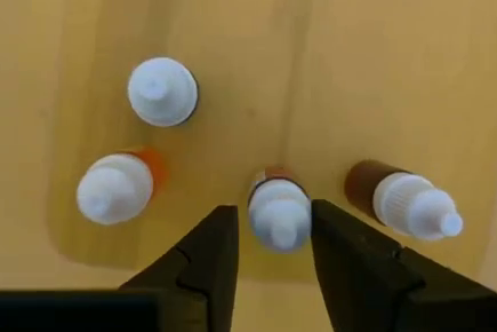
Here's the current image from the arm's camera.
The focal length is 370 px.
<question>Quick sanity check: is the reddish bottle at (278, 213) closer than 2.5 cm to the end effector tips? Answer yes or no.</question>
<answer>yes</answer>
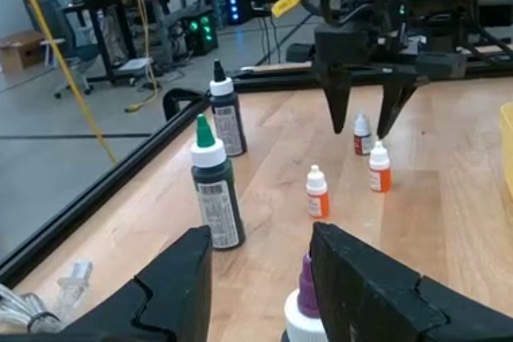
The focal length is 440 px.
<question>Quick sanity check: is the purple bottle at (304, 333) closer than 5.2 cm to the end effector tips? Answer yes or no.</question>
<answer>no</answer>
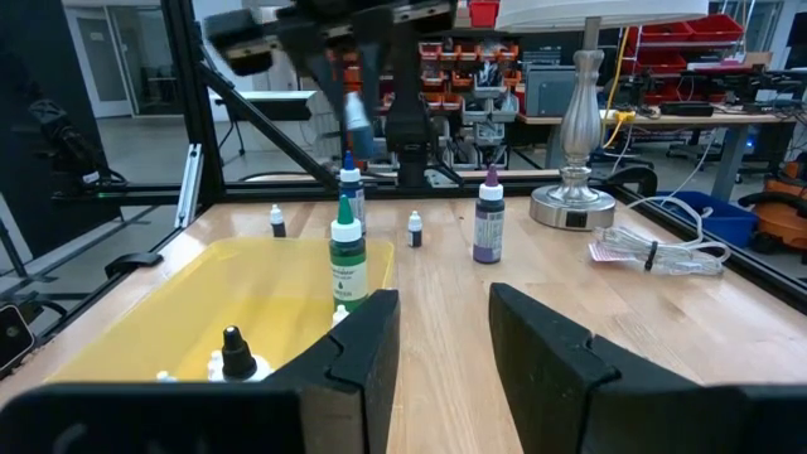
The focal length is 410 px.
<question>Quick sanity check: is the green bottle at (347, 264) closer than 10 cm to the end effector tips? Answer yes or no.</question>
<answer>no</answer>
